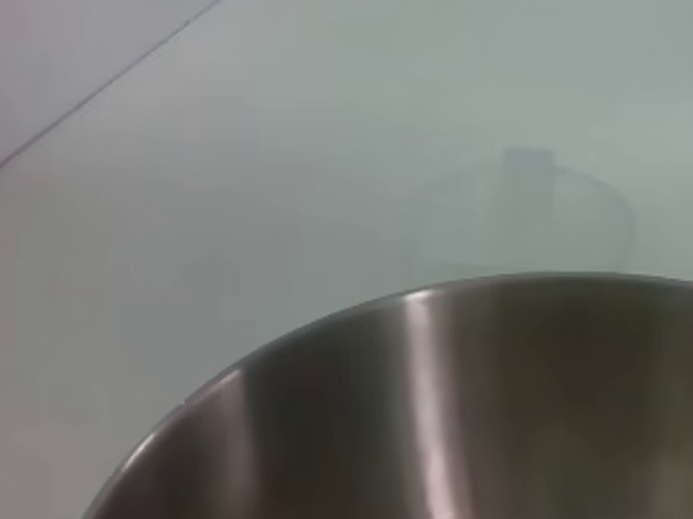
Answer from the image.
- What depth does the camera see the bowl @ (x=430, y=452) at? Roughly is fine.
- 37 cm.
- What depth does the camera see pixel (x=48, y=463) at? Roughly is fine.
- 45 cm.
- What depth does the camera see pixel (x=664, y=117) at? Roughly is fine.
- 61 cm.
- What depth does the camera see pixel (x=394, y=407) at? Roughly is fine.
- 36 cm.
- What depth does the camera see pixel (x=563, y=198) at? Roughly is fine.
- 56 cm.
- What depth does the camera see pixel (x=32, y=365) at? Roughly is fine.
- 49 cm.
